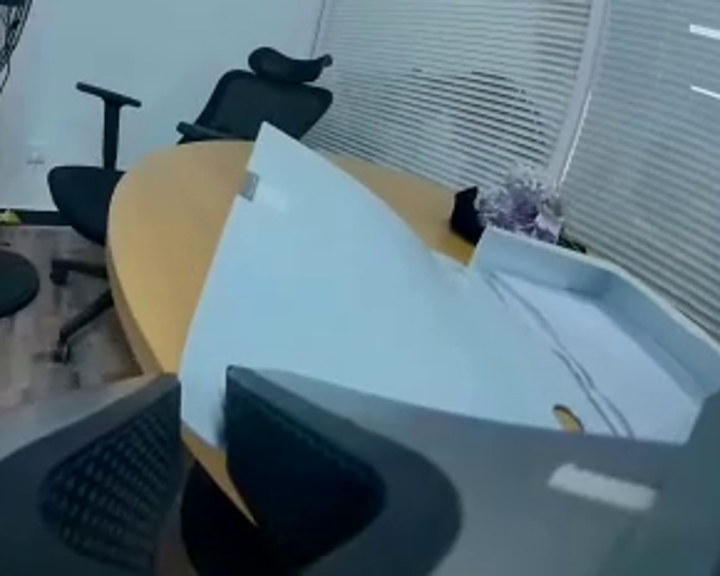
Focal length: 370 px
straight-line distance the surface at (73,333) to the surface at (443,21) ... 149.7 cm
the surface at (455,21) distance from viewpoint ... 102.9 cm
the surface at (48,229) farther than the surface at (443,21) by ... 18.5 cm
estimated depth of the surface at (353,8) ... 126.9 cm
